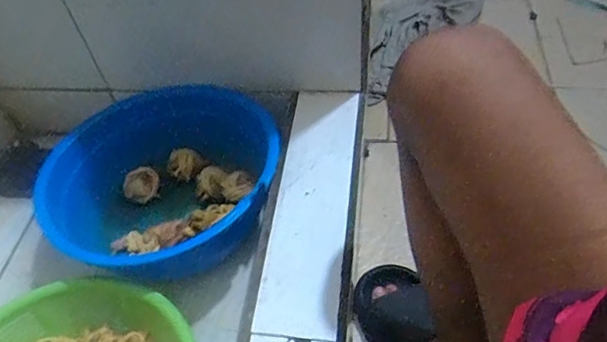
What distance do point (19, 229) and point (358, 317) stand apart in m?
0.524

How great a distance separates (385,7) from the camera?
1.324 meters

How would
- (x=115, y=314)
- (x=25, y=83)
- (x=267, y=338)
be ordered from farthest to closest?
(x=25, y=83)
(x=115, y=314)
(x=267, y=338)

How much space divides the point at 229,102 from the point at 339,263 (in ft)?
0.945

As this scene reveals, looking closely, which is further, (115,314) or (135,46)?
(135,46)

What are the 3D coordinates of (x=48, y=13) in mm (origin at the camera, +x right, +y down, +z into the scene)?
(-357, -220, 700)

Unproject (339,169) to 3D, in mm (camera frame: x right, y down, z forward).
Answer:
(47, -3, 651)

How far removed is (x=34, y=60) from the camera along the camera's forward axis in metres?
0.774

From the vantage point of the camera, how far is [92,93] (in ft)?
2.665

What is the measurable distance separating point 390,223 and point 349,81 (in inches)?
10.30

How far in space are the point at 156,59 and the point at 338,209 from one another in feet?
1.208

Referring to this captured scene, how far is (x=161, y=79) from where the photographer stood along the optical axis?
0.780 meters

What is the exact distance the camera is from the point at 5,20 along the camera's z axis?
28.39 inches

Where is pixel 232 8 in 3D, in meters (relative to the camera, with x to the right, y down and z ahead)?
(-0.090, -0.206, 0.636)

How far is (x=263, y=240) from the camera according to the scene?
1.920 feet

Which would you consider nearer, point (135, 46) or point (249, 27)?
point (249, 27)

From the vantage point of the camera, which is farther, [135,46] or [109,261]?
[135,46]

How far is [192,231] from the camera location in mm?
627

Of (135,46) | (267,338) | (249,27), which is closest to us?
(267,338)

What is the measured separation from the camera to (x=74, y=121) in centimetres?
86.0

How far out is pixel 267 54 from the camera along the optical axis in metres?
0.700

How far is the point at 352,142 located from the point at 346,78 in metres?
0.099

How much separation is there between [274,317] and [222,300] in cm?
15.1
